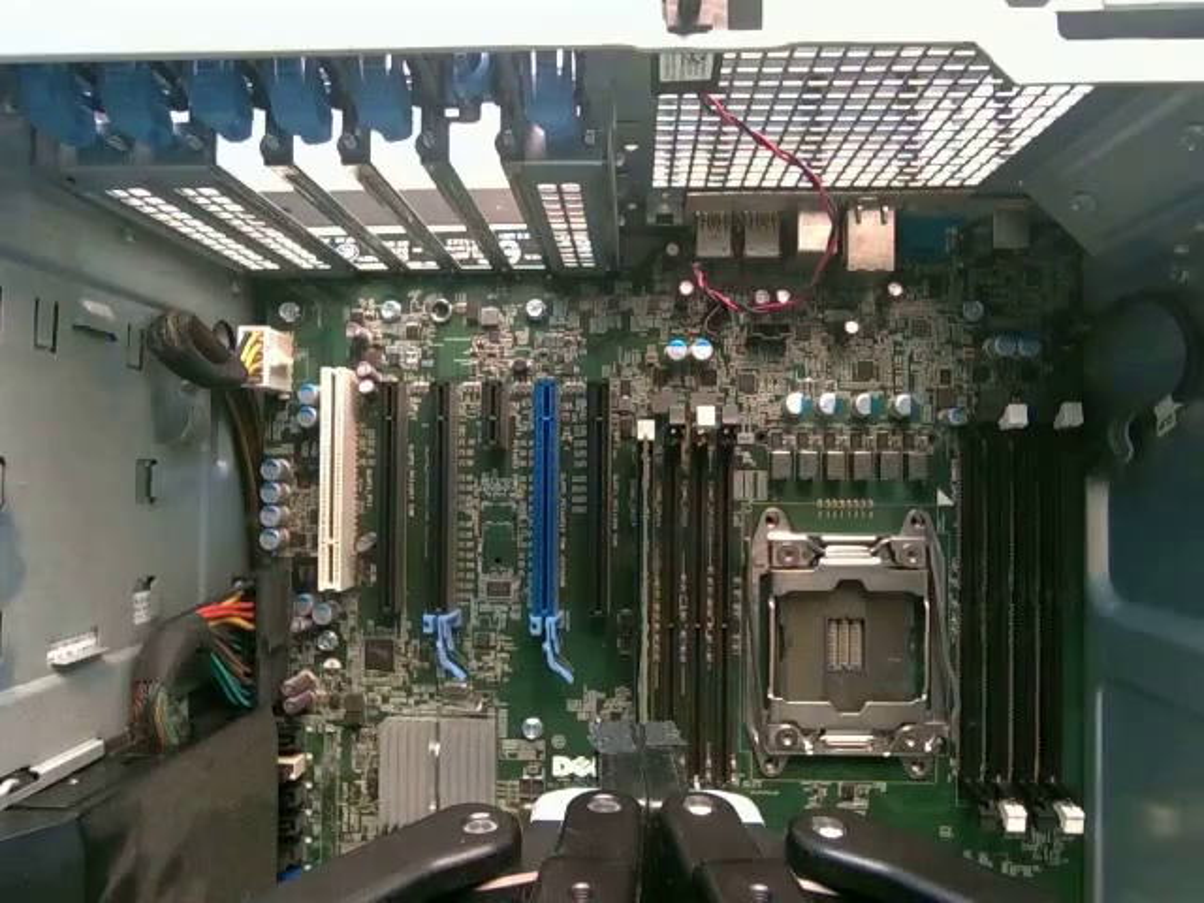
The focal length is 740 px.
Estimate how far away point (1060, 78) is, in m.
0.155
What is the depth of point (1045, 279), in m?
0.287
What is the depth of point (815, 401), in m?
0.289
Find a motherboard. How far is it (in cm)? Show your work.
Pixel: (591, 506)
Edge pixels: (291, 561), (1080, 557)
Size in the image = sqrt((1080 - 291)^2 + (561 - 557)^2) = 789 px
True size: about 31.0 cm
Depth = focal length * true size / size in the image = 740 * 31.0 / 789 = 29.1 cm
